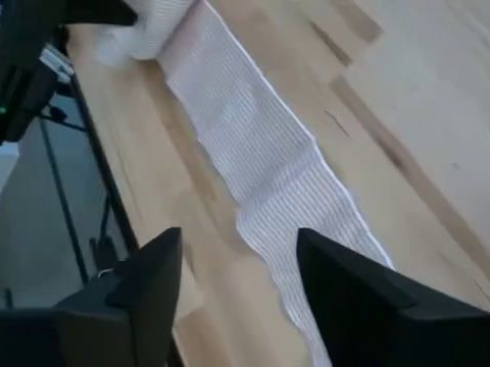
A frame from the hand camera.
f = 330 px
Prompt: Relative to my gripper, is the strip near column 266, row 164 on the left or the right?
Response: It's right for the strip near column 266, row 164.

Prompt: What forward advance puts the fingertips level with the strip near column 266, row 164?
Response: 0.136 metres forward.

